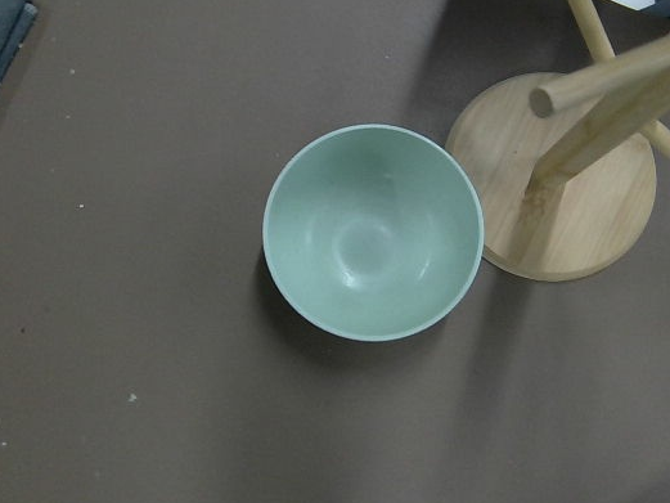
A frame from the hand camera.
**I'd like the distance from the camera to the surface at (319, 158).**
around 37.9 cm

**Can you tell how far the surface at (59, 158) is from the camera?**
around 43.5 cm

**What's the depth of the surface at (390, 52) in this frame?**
around 43.8 cm

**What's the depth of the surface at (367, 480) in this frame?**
around 39.6 cm

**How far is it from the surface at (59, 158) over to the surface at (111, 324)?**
around 12.6 cm

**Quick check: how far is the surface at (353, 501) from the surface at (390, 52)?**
around 31.6 cm

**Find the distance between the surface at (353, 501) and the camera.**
around 39.4 cm

